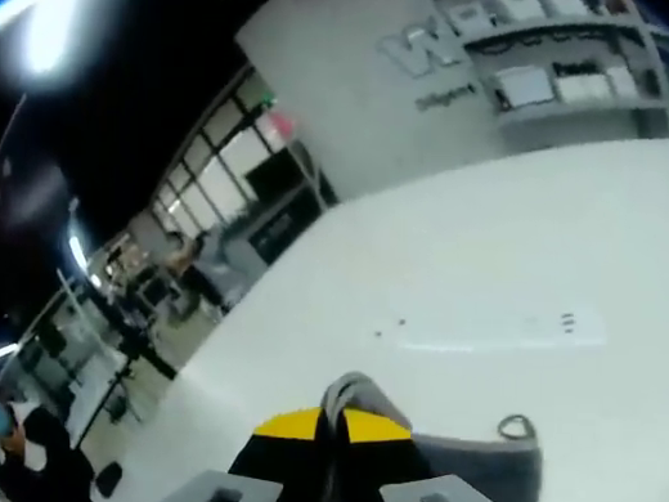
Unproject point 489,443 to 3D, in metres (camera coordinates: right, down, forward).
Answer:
(0.118, 0.137, 0.139)

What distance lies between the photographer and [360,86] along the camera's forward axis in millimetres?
2098

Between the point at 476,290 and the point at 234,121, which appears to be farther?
the point at 234,121

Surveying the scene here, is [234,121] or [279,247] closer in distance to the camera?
[279,247]

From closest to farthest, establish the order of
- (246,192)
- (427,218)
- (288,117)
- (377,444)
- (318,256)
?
(377,444), (427,218), (318,256), (288,117), (246,192)

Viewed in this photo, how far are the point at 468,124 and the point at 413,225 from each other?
1.985 m

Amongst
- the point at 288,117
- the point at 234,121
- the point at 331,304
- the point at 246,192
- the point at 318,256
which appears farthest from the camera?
the point at 246,192

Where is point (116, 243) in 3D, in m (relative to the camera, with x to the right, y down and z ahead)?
(-4.482, -0.312, 4.311)

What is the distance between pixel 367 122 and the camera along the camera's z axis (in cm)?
227.4

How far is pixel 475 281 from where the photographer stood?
319 millimetres

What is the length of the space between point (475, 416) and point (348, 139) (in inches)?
99.66

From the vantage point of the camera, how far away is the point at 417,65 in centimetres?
182.2

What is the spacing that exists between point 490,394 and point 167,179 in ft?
19.315

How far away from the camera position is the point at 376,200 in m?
0.833

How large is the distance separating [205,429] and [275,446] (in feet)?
1.217

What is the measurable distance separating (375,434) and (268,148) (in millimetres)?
3879

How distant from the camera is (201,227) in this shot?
504.9 centimetres

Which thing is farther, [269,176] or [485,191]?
[269,176]

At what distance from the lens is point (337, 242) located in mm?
684

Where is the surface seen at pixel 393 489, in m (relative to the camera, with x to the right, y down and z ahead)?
(0.016, 0.062, 0.050)

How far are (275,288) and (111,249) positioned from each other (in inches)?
223.89

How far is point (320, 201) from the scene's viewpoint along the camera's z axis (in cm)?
267.7

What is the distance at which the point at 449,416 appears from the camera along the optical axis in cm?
18.9
